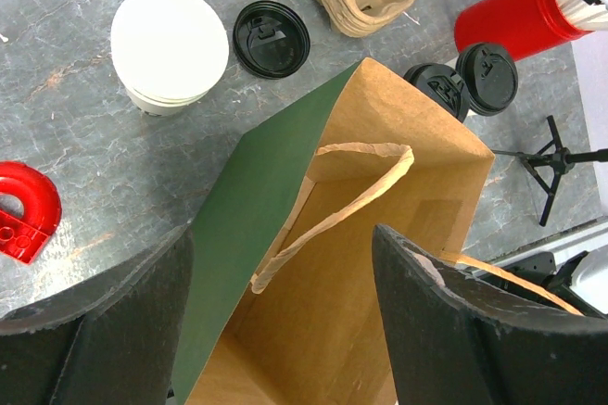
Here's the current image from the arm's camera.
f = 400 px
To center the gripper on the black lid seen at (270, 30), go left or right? left
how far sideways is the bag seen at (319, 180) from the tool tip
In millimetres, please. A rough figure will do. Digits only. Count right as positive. 42
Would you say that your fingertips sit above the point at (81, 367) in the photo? yes
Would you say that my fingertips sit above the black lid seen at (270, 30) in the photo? no
